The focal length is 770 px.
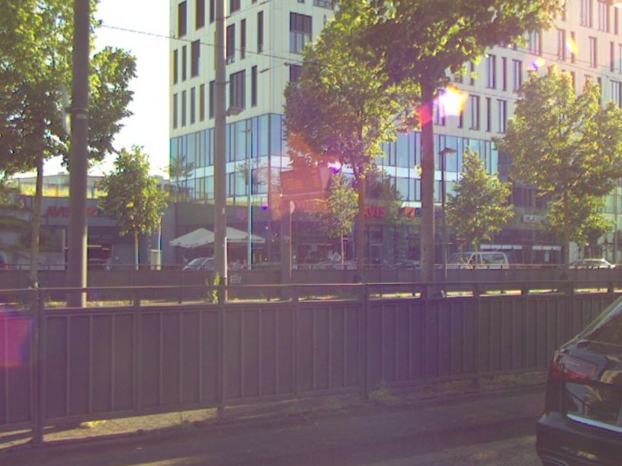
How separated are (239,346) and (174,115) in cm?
5729

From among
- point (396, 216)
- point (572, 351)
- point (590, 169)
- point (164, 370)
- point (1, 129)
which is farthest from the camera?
point (396, 216)

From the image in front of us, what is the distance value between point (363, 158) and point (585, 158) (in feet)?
32.8

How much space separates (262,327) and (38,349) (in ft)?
5.91

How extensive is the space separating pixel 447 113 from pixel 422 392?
58.3m

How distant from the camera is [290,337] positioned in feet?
20.1

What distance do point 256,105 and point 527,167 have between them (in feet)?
90.5

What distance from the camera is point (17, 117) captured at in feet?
49.6

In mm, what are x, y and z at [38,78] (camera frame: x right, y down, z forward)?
(-5485, -3027, 15035)

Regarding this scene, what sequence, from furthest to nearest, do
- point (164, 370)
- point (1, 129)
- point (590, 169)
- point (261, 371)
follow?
point (590, 169) → point (1, 129) → point (261, 371) → point (164, 370)

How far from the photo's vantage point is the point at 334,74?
22.5 metres

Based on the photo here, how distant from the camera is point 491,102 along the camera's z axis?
67045mm

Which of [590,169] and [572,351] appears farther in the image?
[590,169]

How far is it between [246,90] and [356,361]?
160 ft

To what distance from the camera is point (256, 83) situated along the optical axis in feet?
174

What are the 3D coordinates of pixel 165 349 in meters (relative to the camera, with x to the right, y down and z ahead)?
(-1.03, 0.80, 5.39)

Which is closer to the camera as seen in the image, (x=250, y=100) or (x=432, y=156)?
(x=432, y=156)

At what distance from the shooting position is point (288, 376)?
19.9ft

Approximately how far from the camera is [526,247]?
2748 inches

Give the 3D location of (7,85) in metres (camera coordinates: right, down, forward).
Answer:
(-6.03, -2.84, 14.75)

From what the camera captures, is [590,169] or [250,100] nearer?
[590,169]

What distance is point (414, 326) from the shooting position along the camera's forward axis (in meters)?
7.06

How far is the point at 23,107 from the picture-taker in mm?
15764
